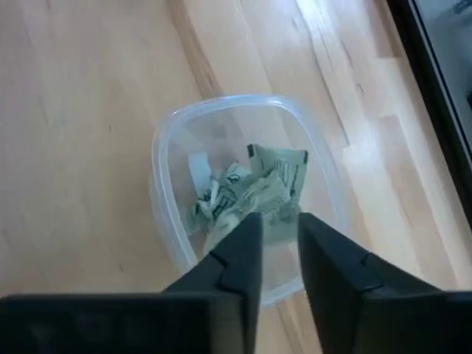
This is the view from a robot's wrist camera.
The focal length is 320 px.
Q: Estimate the straight-line distance from the gripper tips to the small bin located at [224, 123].
A: Approximately 105 mm
